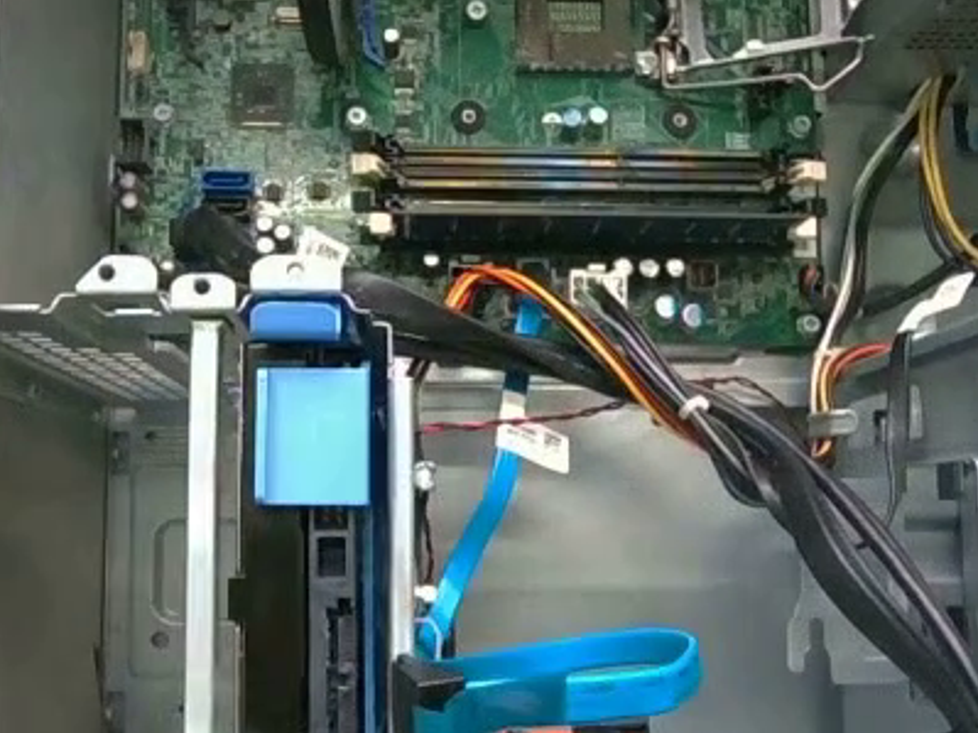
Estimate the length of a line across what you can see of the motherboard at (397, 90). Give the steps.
Physical size ≈ 24.2 cm
Edges: (121, 90), (812, 90)
Apparent size = 812 - 121 = 691 px
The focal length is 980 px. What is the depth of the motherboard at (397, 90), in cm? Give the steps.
Distance from the camera = focal length · physical size / apparent size = 980 · 24.2 / 691 = 34.3 cm
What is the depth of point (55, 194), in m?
0.261
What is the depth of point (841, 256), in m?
0.347
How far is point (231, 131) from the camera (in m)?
0.334
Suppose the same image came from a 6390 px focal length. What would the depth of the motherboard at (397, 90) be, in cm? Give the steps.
Distance from the camera = focal length · physical size / apparent size = 6390 · 24.2 / 691 = 223.8 cm
